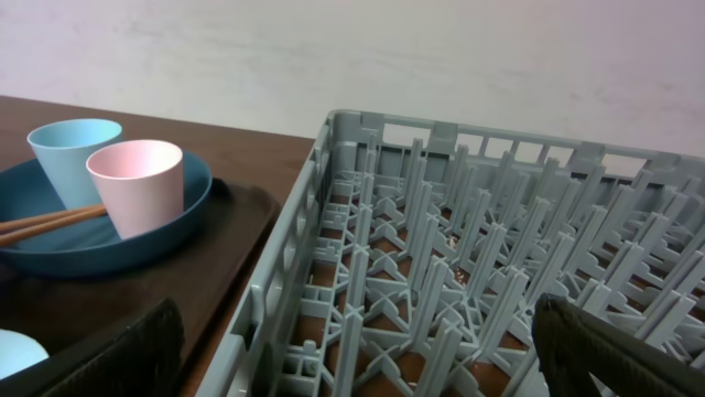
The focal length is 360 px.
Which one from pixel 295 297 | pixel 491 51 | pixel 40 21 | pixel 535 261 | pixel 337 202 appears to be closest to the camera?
pixel 295 297

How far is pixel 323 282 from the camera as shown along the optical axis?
327mm

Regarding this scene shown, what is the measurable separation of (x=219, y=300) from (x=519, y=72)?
19.72 inches

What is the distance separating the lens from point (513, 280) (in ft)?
0.767

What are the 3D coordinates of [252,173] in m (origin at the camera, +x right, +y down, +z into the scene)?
(-0.133, -0.032, 0.493)

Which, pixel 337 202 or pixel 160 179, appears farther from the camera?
pixel 337 202

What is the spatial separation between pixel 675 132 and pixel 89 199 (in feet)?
2.569

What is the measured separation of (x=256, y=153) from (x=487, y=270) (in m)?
0.379

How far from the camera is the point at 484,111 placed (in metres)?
0.556

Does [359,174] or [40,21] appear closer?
[359,174]

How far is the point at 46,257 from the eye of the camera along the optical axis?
26.6 cm

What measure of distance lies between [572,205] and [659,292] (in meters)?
0.118

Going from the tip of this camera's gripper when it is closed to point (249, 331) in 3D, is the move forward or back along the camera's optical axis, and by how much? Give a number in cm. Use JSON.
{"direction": "forward", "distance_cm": 9.0}

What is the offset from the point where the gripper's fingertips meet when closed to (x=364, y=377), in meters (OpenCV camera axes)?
(0.010, 0.089, 0.149)

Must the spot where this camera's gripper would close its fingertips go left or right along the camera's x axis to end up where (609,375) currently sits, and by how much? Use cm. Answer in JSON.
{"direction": "right", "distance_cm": 4.9}

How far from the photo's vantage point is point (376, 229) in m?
0.386

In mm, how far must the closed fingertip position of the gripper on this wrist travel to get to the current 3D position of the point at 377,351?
177

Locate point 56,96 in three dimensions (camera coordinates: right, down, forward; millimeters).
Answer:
(-523, -179, 632)

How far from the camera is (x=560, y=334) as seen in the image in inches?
3.21

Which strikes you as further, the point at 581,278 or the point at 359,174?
the point at 359,174

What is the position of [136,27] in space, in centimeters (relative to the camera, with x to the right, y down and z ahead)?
(-33.5, -26.7, 55.5)

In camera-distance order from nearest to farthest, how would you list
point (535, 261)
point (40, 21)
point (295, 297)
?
point (295, 297)
point (535, 261)
point (40, 21)

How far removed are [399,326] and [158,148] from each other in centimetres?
27.3

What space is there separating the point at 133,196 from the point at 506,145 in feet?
1.445

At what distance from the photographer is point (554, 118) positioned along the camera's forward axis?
0.548 meters

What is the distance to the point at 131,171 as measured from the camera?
337 mm

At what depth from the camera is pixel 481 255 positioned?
297 mm
